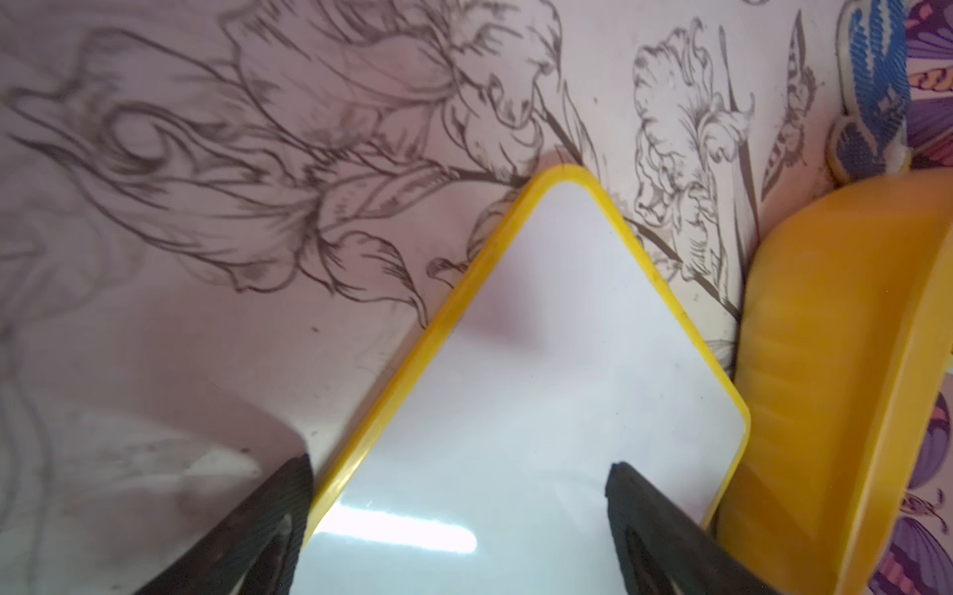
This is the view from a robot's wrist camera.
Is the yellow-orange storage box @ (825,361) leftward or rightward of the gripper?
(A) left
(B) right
B

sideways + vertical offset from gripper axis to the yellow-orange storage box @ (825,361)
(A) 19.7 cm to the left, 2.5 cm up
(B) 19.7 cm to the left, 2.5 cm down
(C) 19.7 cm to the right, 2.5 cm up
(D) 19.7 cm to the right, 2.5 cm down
D

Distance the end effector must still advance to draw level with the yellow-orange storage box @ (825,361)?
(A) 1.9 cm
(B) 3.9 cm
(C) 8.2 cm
C

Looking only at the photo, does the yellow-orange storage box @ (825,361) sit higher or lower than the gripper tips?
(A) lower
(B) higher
B

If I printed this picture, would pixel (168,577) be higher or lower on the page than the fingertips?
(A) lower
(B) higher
A

